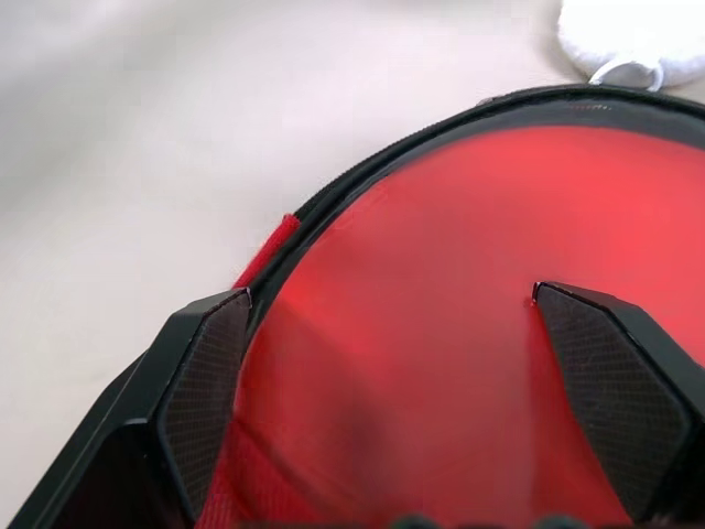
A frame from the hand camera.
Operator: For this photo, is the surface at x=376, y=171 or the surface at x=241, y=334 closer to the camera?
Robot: surface at x=241, y=334
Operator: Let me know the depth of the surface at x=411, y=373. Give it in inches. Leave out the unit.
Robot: 3.7
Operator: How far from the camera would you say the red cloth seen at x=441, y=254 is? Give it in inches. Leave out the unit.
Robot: 4.2
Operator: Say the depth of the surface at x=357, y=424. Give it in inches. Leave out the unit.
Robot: 3.5
